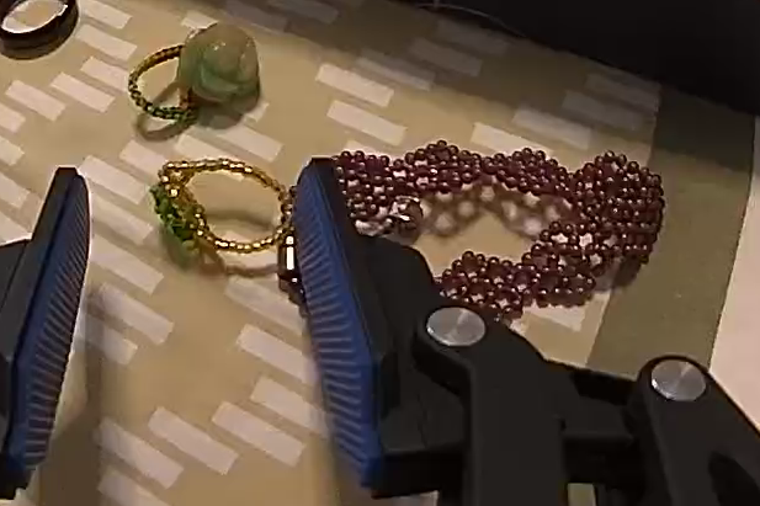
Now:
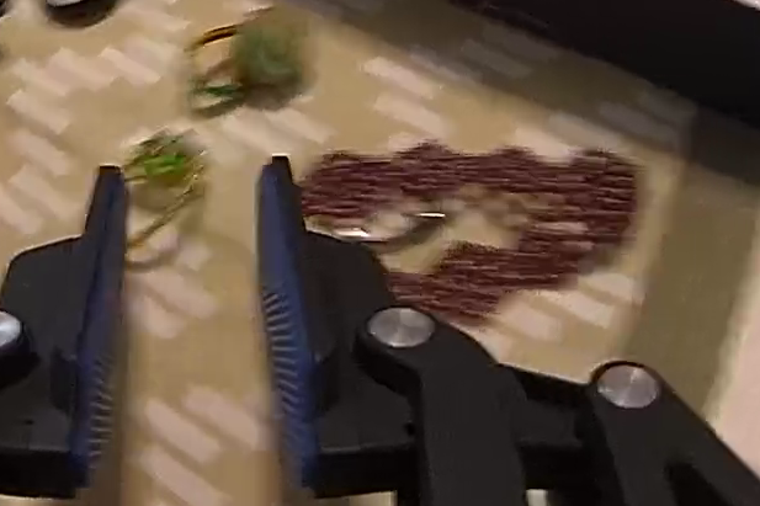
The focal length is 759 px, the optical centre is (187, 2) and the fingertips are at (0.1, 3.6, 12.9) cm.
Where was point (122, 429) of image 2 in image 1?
[88, 454]
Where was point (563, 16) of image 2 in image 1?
[518, 9]
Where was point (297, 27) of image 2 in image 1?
[243, 42]
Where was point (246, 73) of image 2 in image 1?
[192, 92]
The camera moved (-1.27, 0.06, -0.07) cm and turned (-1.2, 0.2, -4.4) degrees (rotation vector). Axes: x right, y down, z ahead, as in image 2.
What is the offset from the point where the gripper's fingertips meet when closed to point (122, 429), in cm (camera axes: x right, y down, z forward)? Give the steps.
Match in image 1: (88, 454)
Lens distortion: too large to triangulate
Depth by eye: about 11.6 cm
Right of the camera: about -1.1 cm
Down from the camera: about 7.4 cm
Offset = (right, down, depth) - fingertips = (-1.1, 7.4, 11.6) - (0.1, 3.6, 12.9) = (-1.2, 3.8, -1.3) cm
Between the fingers? no
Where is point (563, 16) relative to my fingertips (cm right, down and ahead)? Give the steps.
Match in image 1: (518, 9)
Lens distortion: too large to triangulate
Depth by eye: about 14.5 cm
Right of the camera: about 7.9 cm
Down from the camera: about 0.3 cm
Offset = (right, down, depth) - fingertips = (7.9, 0.3, 14.5) - (0.1, 3.6, 12.9) = (7.8, -3.3, 1.6) cm
Between the fingers? no
